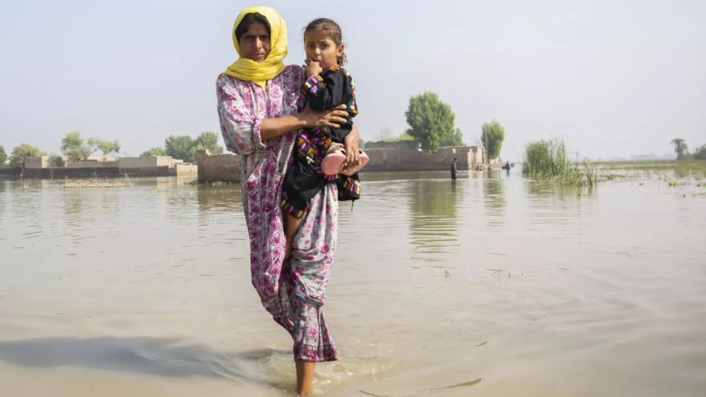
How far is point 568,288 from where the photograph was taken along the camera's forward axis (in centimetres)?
453

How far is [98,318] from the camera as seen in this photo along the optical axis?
13.0ft

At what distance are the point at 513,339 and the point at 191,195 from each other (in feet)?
56.0

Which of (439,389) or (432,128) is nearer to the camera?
(439,389)

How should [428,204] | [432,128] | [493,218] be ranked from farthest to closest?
[432,128] > [428,204] > [493,218]

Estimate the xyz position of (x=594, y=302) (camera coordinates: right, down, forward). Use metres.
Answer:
(1.43, 0.62, 4.10)

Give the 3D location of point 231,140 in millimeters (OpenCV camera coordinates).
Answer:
(-478, -226, 2663)

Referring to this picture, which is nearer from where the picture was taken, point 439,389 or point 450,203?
point 439,389

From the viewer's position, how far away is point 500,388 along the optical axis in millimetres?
2611

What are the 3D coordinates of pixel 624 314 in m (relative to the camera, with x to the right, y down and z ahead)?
(1.48, 0.63, 3.78)

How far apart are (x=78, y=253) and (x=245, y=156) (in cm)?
471

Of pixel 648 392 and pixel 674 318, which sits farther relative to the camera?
pixel 674 318

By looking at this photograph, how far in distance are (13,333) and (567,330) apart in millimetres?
2904

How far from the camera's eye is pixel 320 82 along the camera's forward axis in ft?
8.57

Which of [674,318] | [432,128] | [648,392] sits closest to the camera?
[648,392]

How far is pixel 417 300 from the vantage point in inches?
170

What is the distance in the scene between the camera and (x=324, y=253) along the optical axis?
2.76m

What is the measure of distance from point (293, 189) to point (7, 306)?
2619 millimetres

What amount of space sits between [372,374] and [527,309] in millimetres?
1437

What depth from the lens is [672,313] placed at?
3.76m

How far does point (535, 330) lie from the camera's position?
349cm

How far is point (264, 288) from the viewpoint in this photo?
2.73 m

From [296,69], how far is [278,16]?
0.25 metres
